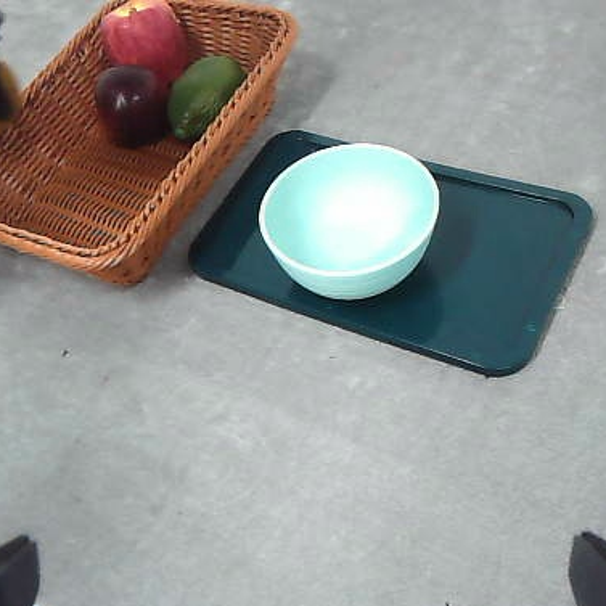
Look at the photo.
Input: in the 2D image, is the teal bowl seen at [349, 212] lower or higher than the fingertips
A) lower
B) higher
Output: B
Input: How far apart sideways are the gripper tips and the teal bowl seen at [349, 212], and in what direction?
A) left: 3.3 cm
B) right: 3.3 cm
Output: B
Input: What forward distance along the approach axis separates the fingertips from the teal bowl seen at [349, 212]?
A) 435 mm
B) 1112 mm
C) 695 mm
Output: A
